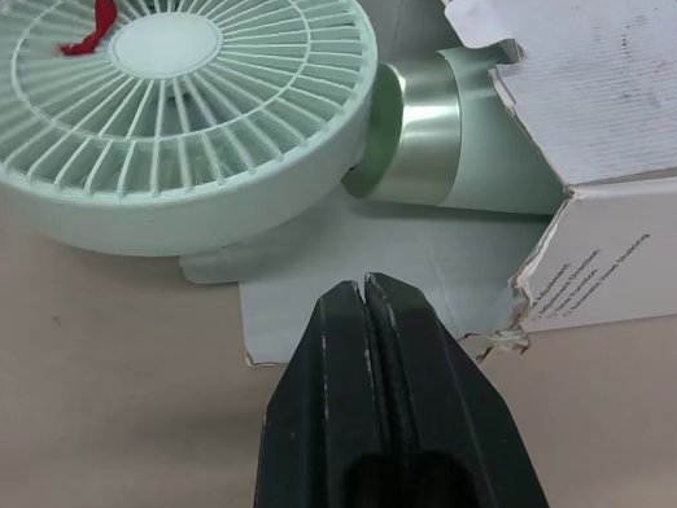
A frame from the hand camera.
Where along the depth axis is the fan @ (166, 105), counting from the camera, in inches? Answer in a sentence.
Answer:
Along the camera's viewing axis, the fan @ (166, 105) is 5.9 inches out.
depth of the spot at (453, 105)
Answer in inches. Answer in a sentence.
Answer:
Seen from the camera, the spot at (453, 105) lies at a depth of 7.2 inches.
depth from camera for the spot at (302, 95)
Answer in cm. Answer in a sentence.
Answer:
From the viewpoint of this photo, the spot at (302, 95) is 15.4 centimetres away.
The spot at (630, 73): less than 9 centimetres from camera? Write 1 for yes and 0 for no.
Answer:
0
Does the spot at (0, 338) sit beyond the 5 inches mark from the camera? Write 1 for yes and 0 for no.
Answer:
1
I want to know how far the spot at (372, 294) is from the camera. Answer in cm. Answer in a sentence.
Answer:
The spot at (372, 294) sits 8.5 centimetres from the camera.
